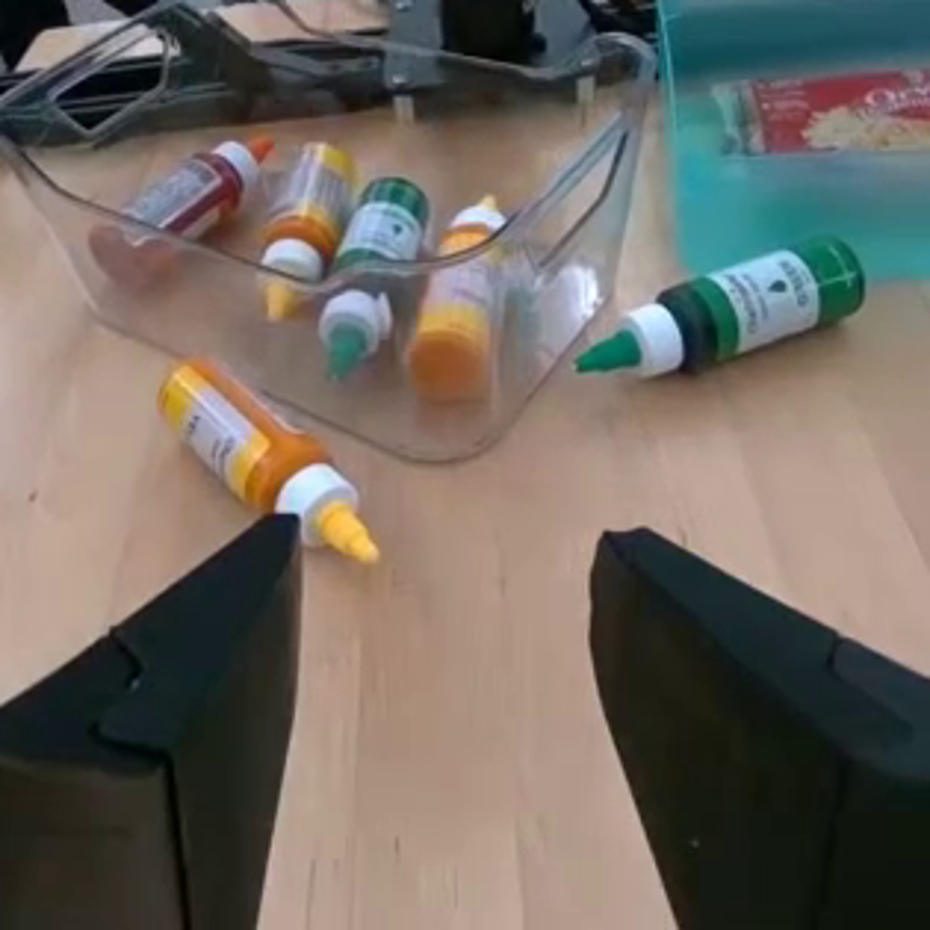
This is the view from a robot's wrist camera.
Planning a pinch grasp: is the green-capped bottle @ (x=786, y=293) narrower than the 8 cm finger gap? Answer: yes
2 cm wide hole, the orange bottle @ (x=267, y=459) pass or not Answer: no
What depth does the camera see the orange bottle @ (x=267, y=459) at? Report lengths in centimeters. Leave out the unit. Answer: 34.4
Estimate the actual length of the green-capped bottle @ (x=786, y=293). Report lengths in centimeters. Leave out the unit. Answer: 12.0
